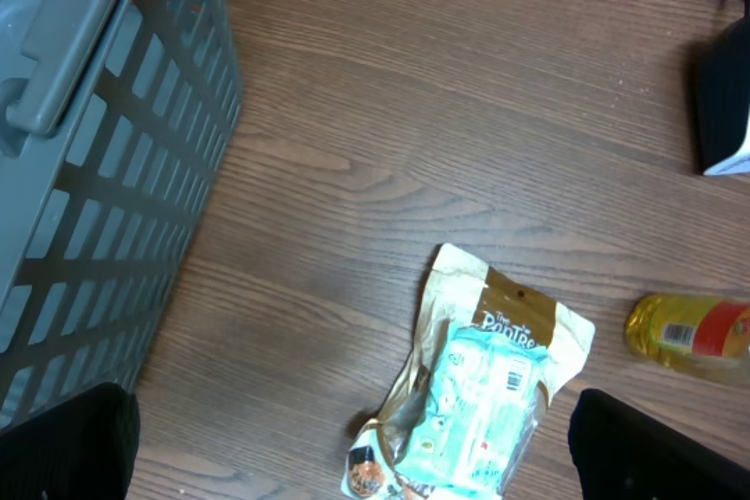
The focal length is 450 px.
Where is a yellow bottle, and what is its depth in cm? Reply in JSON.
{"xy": [713, 338], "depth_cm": 31.1}
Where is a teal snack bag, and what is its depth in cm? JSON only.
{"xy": [503, 340], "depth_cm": 34.9}
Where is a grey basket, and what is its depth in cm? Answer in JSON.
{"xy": [64, 138], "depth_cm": 14.1}
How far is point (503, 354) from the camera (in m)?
0.341
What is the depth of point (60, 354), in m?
0.215
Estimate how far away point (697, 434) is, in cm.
38.9
